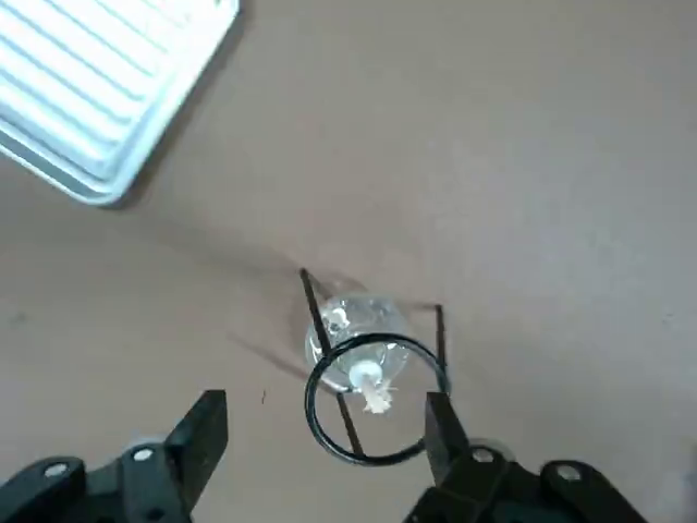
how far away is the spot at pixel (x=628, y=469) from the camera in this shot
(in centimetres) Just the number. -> 40
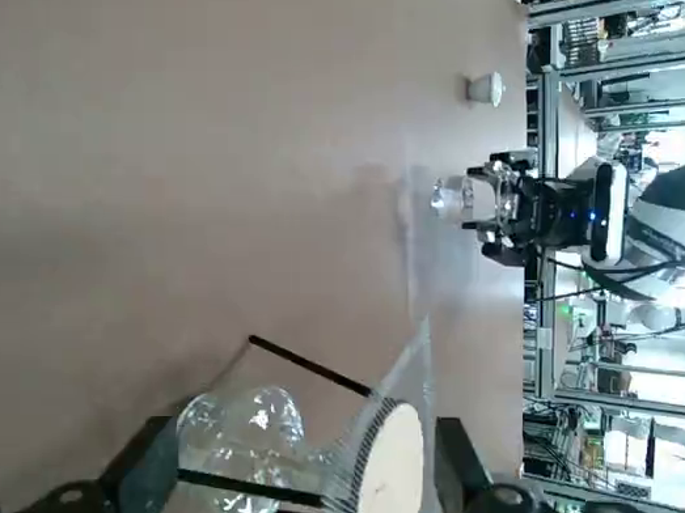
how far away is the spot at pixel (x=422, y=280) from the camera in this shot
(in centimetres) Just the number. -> 64
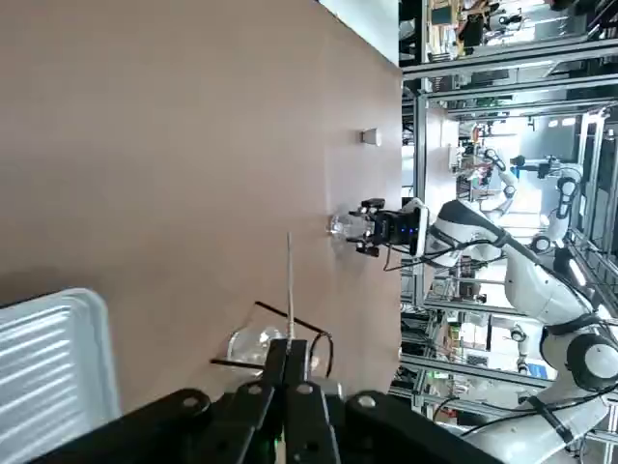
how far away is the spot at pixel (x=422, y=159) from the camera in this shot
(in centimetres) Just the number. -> 207
